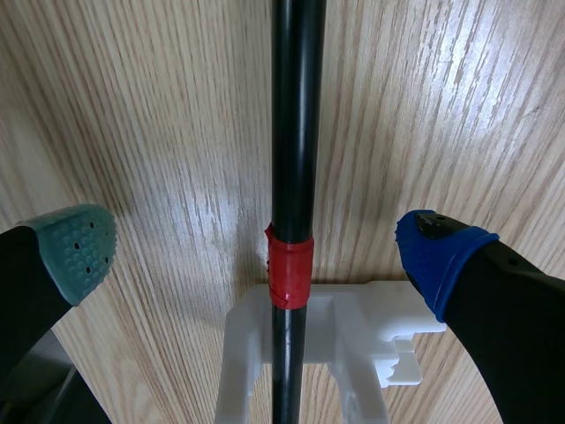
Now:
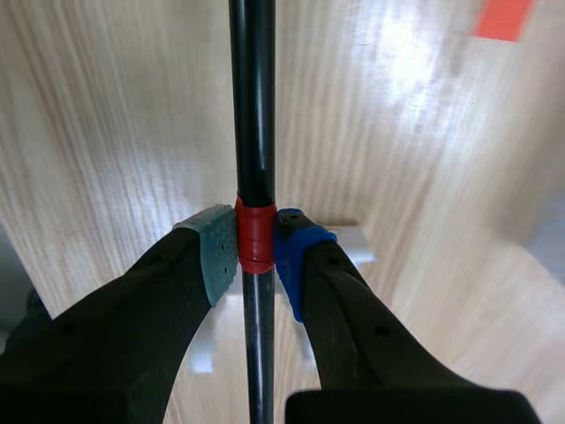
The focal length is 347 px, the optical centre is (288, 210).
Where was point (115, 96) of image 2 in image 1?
[131, 132]
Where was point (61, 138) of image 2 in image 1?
[72, 179]
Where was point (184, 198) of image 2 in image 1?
[214, 245]
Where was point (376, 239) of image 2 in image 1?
hidden
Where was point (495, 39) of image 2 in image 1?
out of view
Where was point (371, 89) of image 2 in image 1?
[451, 120]
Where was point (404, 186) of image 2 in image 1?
hidden
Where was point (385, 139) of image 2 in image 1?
[465, 180]
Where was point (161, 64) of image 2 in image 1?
[185, 93]
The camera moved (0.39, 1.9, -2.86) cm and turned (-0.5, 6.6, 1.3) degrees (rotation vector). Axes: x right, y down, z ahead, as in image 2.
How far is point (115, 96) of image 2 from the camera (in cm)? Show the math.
Same point in image 1: (131, 132)
Lens distortion: small
Corrected for the turn = (131, 132) rotated by (0.5, -6.6, -1.3) degrees = (78, 128)
Parallax in x = 78 - 115 = -37 px
Pixels from centre = 78 - 288 = -210 px
Depth = (focal length * move right - pixels from centre * move ahead) / parallax = (347 * 0.39 - (-210) * (-2.86)) / (-37) = (135.33 - 600.6) / (-37) = -465.27 / (-37) = 12.6 cm
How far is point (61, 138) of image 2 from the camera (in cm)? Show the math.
Same point in image 1: (72, 179)
Lens distortion: small
Corrected for the turn = (72, 179) rotated by (0.5, -6.6, -1.3) degrees = (11, 179)
Parallax in x = 11 - 61 = -50 px
Pixels from centre = 11 - 288 = -277 px
Depth = (focal length * move right - pixels from centre * move ahead) / parallax = (347 * 0.39 - (-277) * (-2.86)) / (-50) = (135.33 - 792.22) / (-50) = -656.89 / (-50) = 13.1 cm
